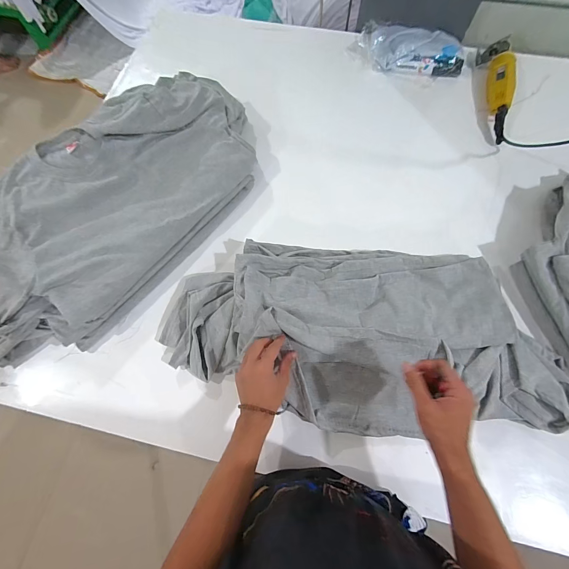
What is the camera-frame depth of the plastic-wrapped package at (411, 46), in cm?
87.1
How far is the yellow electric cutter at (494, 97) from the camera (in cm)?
80.7
